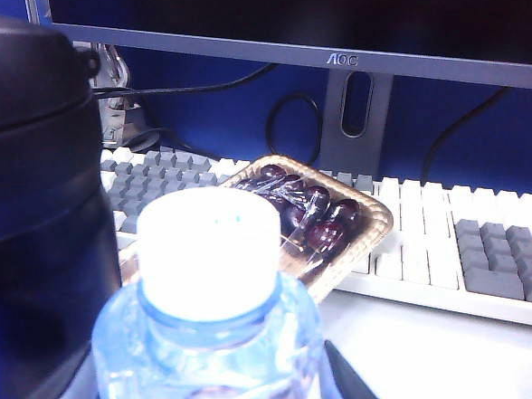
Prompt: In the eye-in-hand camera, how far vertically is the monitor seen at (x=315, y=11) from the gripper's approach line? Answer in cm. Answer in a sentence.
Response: The vertical component of the monitor seen at (x=315, y=11)'s offset from the gripper axis, in the wrist image, is 2.6 cm up.

